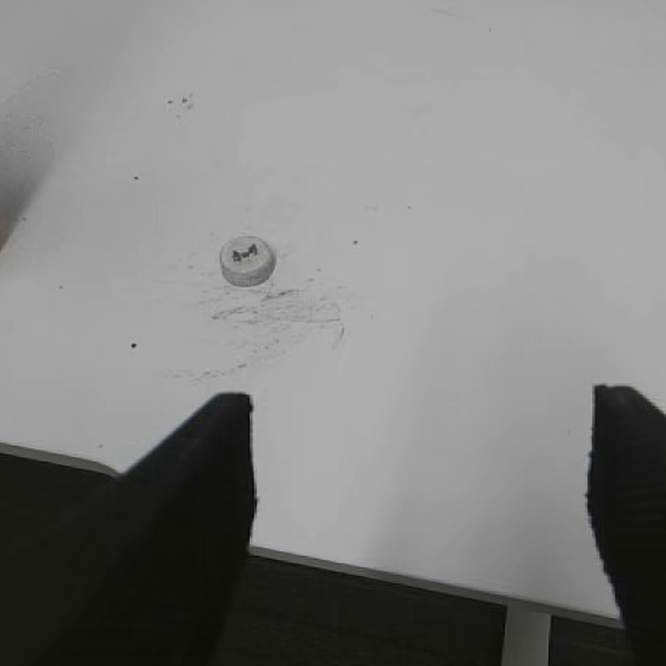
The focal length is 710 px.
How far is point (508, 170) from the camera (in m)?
0.49
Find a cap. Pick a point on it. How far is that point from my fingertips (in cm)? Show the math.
Where the fingertips would meet: at (427, 444), depth ≈ 12.1 cm
Cap: at (247, 259), depth ≈ 41.7 cm
Forward = object depth - fingertip depth = 41.7 - 12.1 = 29.6 cm
Right of the fingertips ≈ -10.8 cm
Down from the fingertips ≈ -4.7 cm
Total distance = sqrt(forward^2 + right^2 + down^2) = sqrt(29.6^2 + (-10.8)^2 + (-4.7)^2) = 31.9 cm
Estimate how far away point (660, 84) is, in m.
0.56
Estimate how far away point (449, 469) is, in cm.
36.7
